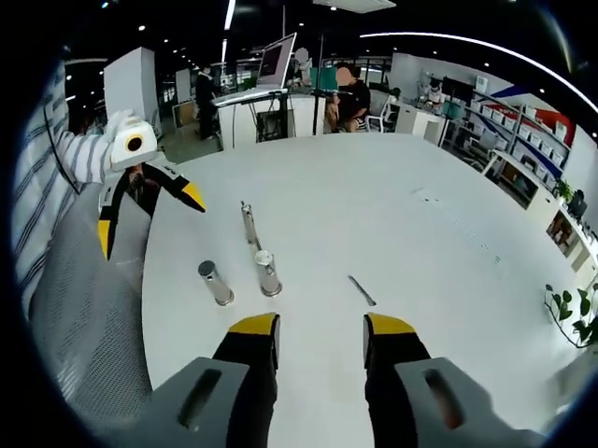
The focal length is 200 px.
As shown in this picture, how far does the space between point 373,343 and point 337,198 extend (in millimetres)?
331

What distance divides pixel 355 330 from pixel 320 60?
2.06 metres

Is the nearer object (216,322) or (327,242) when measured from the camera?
(216,322)

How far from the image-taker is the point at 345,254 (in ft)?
0.93

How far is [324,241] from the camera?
0.30 meters

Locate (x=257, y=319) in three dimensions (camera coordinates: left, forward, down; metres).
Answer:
(0.029, 0.094, 0.048)

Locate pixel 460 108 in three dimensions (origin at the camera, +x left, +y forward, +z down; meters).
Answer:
(-3.119, 2.698, -2.515)

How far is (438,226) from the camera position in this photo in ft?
1.12

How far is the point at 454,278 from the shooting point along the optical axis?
0.25 metres

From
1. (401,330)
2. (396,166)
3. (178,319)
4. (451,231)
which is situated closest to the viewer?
(401,330)

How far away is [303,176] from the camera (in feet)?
1.46

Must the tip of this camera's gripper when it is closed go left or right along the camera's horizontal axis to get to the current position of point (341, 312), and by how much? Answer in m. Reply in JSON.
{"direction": "right", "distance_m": 0.031}

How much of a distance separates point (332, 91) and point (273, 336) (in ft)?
6.50

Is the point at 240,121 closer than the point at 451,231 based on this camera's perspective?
No

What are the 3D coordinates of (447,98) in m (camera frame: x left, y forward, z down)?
(-2.652, 2.564, -2.546)

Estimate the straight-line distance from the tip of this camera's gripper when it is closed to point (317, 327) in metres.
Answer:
0.09

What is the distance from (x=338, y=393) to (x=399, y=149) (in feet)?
2.50

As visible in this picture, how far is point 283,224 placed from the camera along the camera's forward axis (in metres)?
0.32

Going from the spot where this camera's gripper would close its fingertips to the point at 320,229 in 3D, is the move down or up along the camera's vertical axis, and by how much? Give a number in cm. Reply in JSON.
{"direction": "up", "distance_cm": 6.0}

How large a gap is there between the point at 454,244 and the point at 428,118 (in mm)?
3502

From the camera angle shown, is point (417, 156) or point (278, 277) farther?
point (417, 156)

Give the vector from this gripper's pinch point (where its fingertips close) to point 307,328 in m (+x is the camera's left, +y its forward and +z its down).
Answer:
(0.008, 0.076, 0.049)

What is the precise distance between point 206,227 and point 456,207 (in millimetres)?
554

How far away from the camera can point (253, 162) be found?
1.640ft

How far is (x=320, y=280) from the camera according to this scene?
0.818ft

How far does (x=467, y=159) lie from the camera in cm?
311.0

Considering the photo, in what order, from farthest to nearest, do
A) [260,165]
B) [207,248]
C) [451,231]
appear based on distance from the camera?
[260,165], [451,231], [207,248]
